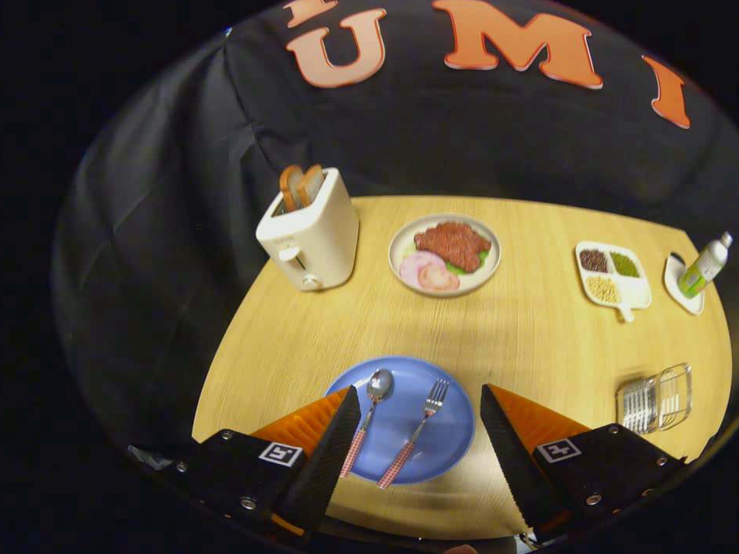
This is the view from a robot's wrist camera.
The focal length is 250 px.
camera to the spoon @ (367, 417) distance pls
28.9 centimetres.
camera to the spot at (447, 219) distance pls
49.8 centimetres.
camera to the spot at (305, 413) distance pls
11.0 centimetres.
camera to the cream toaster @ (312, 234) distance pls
36.8 centimetres.
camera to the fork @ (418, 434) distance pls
25.7 centimetres.
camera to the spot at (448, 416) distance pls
25.9 centimetres.
